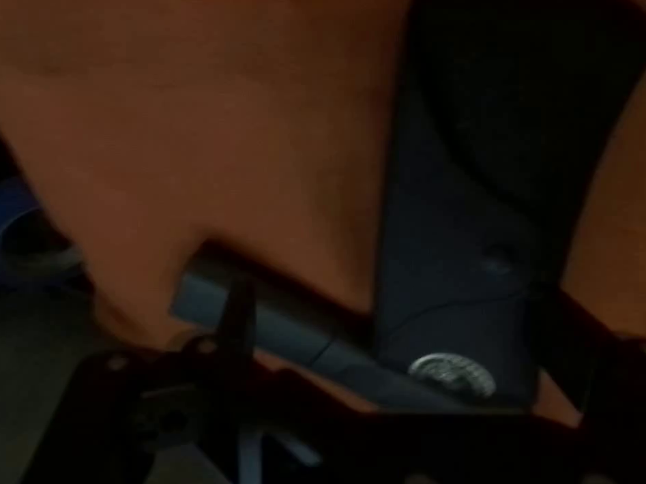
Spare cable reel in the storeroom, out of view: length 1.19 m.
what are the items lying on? They're on an orange-brown surface in dim light.
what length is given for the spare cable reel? The spare cable reel's length is given as 1.19 m.
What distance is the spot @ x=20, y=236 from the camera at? 36.8cm
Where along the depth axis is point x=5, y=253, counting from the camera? 36.7cm
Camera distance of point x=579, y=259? 20.8cm
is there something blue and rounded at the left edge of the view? Yes, a blue rounded object is partly in view at the left edge.
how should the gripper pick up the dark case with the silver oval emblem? Grip it gently across its narrower sides and keep the jaws off the emblem.
